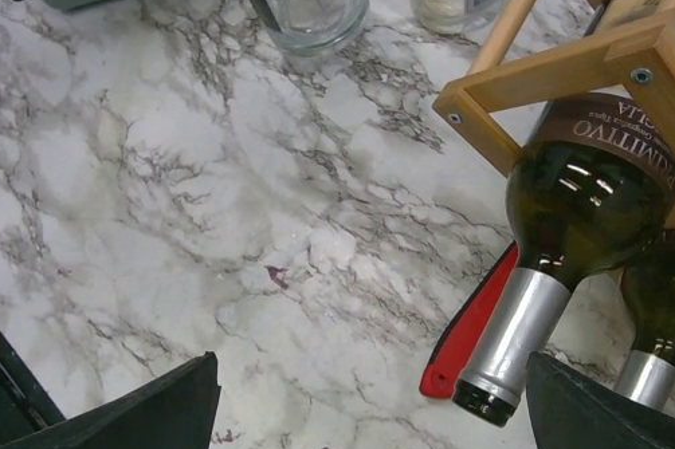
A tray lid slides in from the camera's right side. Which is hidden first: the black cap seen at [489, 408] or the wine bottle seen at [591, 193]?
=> the wine bottle
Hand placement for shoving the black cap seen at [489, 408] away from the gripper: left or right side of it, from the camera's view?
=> left
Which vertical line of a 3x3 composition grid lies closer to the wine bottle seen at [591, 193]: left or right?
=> right
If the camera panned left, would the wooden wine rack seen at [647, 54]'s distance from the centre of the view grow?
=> yes
